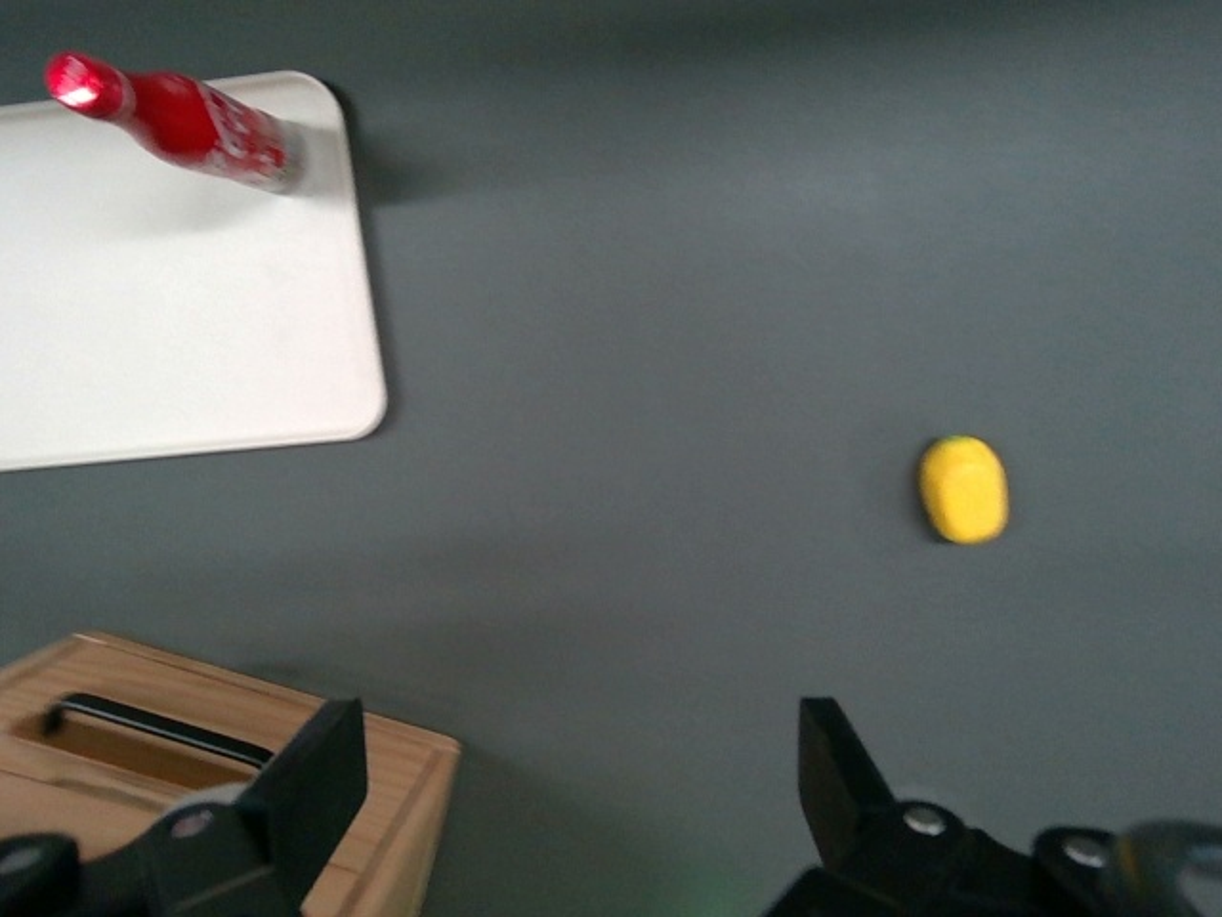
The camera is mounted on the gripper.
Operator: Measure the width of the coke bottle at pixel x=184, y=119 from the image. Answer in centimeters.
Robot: 4.9 cm
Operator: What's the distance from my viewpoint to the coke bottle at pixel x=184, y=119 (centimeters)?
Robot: 40.7 cm
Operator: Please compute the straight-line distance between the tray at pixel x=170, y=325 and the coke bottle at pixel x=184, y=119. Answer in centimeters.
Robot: 20.7 cm
